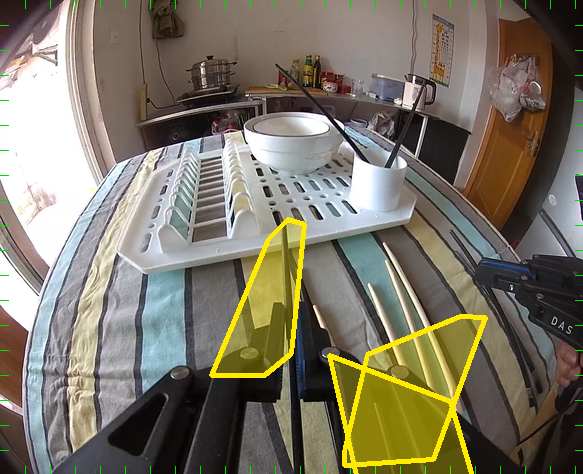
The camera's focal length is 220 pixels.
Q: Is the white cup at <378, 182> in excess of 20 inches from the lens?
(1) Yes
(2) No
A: 2
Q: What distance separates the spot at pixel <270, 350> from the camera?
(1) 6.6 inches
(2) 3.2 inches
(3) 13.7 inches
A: 2
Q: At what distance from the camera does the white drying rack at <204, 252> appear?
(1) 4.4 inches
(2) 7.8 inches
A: 2
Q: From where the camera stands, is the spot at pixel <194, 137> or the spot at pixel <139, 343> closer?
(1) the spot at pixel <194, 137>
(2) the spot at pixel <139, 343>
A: 2
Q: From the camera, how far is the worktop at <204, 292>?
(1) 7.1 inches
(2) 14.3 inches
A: 1
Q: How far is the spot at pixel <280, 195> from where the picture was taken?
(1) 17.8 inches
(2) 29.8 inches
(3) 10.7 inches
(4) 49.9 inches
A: 3
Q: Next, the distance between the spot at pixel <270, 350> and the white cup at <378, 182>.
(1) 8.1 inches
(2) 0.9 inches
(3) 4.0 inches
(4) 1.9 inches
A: 1
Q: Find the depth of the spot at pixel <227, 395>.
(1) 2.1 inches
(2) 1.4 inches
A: 1
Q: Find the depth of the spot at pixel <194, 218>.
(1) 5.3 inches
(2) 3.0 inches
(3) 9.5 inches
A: 3
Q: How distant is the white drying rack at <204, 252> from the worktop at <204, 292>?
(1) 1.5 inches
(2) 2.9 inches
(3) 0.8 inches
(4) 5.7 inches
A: 1
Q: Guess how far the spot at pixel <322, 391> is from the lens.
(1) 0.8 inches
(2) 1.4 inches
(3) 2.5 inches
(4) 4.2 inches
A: 3
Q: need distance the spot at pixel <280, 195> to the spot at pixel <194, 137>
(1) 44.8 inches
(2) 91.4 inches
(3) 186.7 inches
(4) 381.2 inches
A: 1
